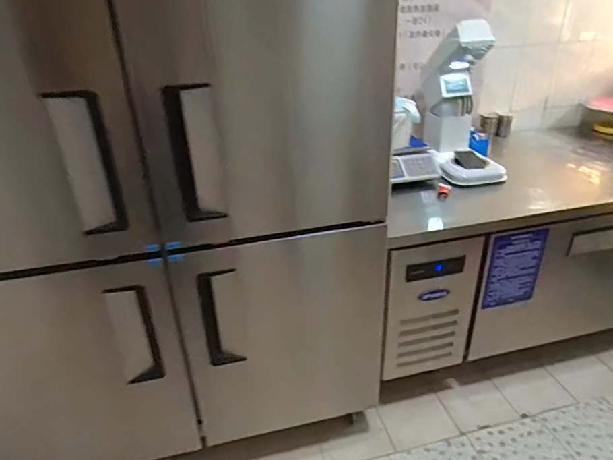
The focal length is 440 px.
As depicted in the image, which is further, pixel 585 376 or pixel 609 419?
pixel 585 376

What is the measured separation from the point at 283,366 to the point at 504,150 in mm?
1456

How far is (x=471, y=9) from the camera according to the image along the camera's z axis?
1778 millimetres

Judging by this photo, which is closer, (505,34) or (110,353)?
(110,353)

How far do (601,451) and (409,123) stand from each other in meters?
1.294

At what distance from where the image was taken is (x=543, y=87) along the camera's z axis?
206.4 cm

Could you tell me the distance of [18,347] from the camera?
1.171 meters

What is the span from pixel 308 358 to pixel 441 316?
48.0cm

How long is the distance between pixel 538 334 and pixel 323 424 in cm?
89.1

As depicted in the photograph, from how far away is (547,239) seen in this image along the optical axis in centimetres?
145.6

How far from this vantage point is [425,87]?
1.749 meters

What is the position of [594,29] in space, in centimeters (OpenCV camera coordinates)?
(142.3, -99.0, 215.1)

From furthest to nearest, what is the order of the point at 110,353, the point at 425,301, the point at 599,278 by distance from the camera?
the point at 599,278
the point at 425,301
the point at 110,353

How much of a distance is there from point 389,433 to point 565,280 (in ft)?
2.751

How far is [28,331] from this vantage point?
1154 mm

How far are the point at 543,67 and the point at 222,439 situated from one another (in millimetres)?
2083

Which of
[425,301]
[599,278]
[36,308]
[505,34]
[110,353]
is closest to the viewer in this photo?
[36,308]

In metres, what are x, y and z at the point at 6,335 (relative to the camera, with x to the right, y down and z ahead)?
(-0.783, 0.275, 1.142)

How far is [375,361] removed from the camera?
1499 mm

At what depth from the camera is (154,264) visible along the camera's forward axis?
106.9 centimetres

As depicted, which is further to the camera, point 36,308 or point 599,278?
point 599,278

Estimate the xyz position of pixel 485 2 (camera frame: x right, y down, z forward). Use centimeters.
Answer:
(72.1, -91.7, 175.6)

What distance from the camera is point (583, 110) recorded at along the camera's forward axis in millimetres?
2075
